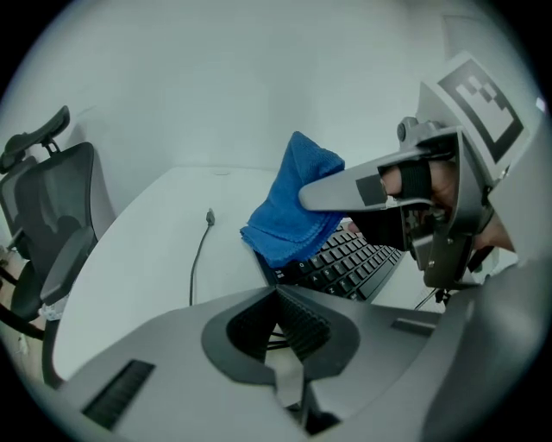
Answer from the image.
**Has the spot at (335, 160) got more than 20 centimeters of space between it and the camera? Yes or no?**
No

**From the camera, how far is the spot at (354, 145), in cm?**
The estimated depth of the spot at (354, 145) from the camera is 57.3 centimeters.

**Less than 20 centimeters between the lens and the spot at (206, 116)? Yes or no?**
No

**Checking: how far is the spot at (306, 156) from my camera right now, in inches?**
The camera sees the spot at (306, 156) at a depth of 3.8 inches.

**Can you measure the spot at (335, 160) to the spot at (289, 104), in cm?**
As the crow flies, the spot at (335, 160) to the spot at (289, 104) is 52.2 centimeters.

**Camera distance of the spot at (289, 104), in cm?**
The spot at (289, 104) sits 40.9 centimeters from the camera.

